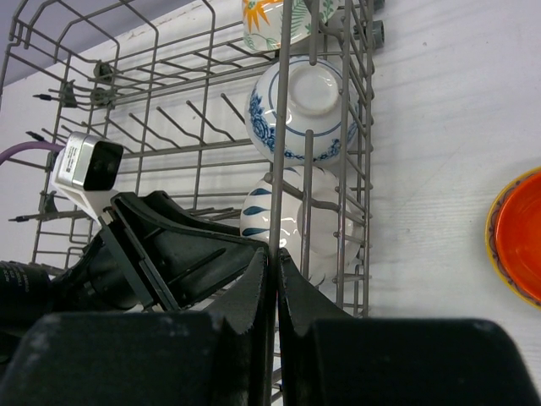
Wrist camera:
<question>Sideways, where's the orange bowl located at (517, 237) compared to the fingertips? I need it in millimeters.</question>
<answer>Right by 194 millimeters.</answer>
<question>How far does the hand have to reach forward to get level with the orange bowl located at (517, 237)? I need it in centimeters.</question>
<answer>6.9 centimeters.</answer>
